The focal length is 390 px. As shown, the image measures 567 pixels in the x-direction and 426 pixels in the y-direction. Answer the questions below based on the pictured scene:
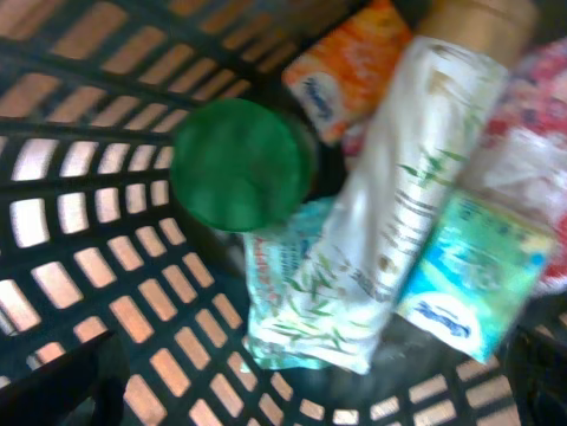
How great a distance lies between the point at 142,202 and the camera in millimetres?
254

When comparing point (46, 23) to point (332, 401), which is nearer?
point (46, 23)

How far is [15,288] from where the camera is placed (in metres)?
0.17

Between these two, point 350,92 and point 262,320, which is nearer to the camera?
point 350,92

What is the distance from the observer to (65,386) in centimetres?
7.8

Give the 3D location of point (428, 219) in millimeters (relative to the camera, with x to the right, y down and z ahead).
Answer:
(68, 3, 175)

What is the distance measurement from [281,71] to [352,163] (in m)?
0.07

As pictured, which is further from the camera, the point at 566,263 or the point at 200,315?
the point at 200,315

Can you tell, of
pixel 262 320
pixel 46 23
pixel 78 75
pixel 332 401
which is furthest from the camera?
pixel 332 401

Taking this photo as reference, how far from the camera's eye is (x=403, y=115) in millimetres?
174

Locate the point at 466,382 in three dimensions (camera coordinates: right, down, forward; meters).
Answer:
(0.116, 0.108, 0.233)

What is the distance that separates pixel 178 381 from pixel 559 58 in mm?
252

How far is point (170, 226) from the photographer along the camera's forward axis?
0.895 feet

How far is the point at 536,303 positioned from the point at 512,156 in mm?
125

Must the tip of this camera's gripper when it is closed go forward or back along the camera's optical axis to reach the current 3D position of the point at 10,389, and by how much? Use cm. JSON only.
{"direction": "back", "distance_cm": 2.4}

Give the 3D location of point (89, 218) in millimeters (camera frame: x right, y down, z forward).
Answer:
(-104, 3, 216)

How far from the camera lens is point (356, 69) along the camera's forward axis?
218 mm

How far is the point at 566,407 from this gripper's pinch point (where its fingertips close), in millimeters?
53

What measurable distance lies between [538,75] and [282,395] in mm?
251

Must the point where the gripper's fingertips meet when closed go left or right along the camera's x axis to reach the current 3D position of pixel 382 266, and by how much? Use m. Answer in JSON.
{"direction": "right", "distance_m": 0.042}

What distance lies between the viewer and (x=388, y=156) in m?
0.18

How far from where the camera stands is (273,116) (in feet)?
0.60

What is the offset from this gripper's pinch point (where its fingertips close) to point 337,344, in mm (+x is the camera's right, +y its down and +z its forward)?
(24, 43, 128)

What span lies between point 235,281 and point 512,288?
0.623 ft

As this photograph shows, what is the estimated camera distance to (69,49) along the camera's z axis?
5.45 inches

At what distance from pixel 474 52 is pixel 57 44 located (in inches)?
6.14

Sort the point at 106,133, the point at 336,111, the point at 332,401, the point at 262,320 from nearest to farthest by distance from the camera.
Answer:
the point at 106,133 < the point at 336,111 < the point at 262,320 < the point at 332,401
